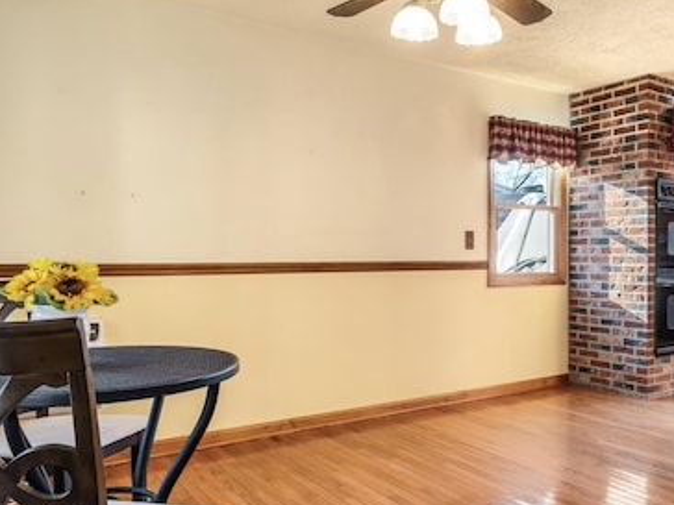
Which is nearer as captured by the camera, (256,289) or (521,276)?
(256,289)

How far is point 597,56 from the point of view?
4.07 m

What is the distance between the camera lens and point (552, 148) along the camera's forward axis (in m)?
4.76

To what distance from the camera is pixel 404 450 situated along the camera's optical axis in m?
3.40

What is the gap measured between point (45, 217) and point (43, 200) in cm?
8

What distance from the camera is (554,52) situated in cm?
403

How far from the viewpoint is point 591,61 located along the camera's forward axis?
4192 mm

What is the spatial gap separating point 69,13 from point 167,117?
2.11 feet

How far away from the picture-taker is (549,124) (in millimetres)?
4859

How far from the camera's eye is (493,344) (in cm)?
461

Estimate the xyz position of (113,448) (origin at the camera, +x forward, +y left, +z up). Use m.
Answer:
(2.04, 0.68, -0.60)

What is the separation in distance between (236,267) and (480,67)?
88.9 inches

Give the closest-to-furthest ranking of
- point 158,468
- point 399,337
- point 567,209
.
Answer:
point 158,468 → point 399,337 → point 567,209

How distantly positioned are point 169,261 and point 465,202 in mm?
2108

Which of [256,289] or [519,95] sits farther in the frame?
[519,95]

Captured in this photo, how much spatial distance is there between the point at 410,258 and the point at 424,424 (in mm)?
1100

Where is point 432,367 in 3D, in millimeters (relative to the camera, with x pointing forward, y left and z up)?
(4351, -673, -799)

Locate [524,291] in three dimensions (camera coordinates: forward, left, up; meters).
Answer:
(4.78, -1.47, -0.30)

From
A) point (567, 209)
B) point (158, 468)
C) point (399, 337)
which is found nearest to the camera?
point (158, 468)

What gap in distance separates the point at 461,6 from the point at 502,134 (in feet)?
7.93

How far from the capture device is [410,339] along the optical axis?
428 cm

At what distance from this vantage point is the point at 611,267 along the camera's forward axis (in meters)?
4.68

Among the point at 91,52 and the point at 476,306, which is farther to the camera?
the point at 476,306
